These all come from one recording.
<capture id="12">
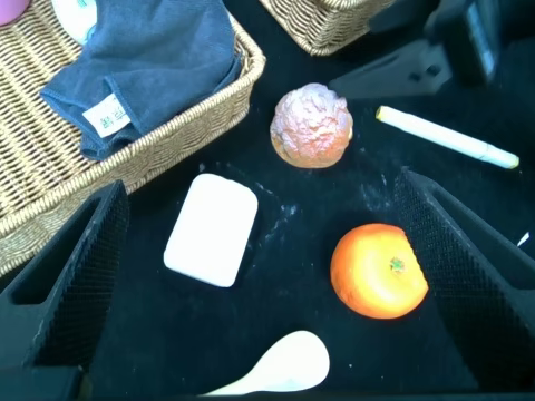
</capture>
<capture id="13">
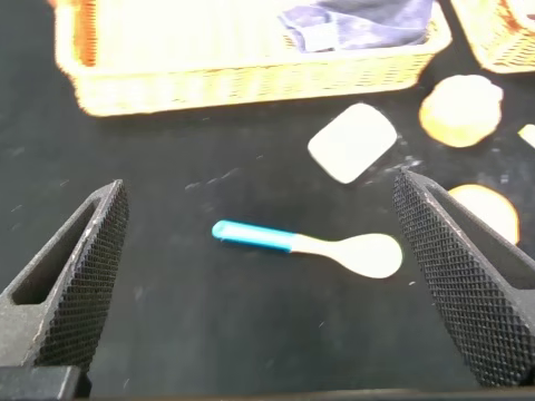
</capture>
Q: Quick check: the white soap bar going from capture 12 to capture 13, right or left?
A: right
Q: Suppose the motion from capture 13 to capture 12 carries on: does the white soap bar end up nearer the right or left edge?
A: left
